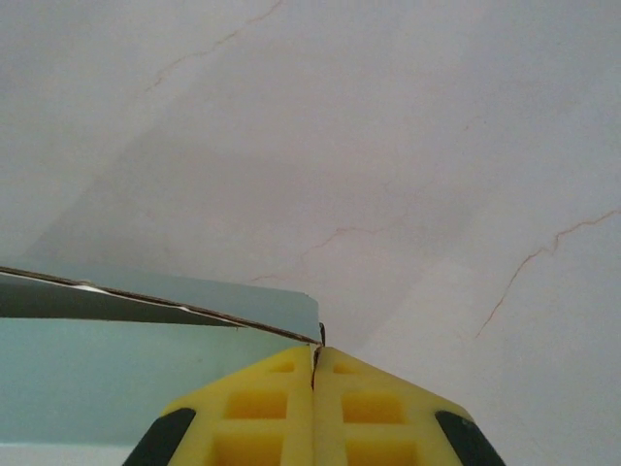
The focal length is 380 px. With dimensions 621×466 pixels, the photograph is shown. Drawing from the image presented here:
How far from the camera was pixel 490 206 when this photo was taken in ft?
0.809

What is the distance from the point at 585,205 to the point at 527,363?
0.371 feet

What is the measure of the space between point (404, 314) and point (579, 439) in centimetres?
11.7

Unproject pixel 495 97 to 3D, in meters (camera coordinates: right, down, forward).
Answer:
(0.133, -0.096, 0.269)

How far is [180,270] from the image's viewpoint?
0.752 feet

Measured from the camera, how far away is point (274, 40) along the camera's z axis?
0.276 metres

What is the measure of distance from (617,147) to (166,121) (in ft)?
1.018

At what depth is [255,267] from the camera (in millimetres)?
231

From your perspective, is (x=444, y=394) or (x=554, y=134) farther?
(x=554, y=134)

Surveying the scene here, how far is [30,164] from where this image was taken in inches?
9.62

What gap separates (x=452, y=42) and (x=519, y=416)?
254 mm

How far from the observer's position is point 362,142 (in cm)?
25.6

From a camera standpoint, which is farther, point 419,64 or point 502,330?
point 419,64

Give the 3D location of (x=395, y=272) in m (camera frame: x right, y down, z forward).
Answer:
(0.053, 0.024, 0.233)

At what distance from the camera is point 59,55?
26.7 centimetres

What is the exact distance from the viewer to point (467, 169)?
25.3 centimetres

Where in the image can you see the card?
[116,369]
